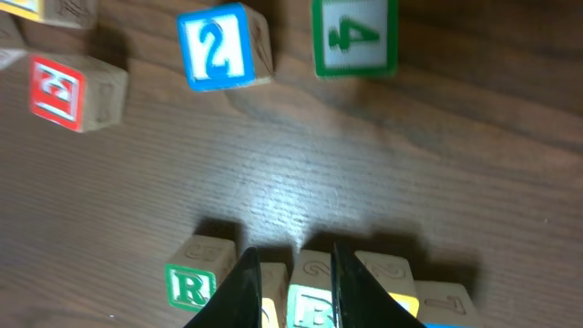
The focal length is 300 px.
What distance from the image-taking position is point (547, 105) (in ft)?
0.41

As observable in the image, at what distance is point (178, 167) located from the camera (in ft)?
0.57

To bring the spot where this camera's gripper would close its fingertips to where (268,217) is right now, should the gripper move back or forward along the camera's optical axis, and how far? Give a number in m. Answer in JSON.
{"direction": "forward", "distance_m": 0.077}

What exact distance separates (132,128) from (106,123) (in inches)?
0.63

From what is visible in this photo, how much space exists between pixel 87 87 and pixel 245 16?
0.282 feet

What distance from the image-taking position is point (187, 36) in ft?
0.39

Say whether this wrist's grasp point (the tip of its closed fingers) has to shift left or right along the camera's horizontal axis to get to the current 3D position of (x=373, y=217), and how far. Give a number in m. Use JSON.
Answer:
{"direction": "right", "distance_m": 0.046}

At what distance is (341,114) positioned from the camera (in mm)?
146

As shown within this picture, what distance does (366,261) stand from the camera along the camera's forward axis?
15.7 cm

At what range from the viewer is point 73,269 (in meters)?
0.22

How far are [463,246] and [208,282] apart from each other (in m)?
0.14

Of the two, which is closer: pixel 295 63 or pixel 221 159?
pixel 295 63

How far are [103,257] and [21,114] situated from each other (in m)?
0.11

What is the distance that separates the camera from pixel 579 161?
0.13 metres

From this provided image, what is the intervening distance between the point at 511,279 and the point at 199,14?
19.6cm

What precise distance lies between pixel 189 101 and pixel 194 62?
0.140ft

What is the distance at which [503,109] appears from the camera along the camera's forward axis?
0.13 m

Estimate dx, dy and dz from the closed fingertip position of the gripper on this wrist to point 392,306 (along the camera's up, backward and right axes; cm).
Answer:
(0.6, 3.6, 2.1)

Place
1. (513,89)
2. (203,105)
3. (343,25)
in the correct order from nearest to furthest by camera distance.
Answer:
(343,25), (513,89), (203,105)

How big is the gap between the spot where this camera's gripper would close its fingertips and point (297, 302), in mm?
63

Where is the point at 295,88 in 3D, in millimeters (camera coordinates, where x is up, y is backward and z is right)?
(37, -147, 3)

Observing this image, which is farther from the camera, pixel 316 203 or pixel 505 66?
pixel 316 203

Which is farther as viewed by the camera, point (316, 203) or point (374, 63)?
point (316, 203)

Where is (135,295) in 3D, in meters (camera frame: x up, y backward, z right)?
(-0.098, -0.216, -0.113)

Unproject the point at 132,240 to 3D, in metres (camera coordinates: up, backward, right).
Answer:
(-0.053, -0.200, -0.107)

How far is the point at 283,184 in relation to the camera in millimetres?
164

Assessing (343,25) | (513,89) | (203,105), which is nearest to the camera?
(343,25)
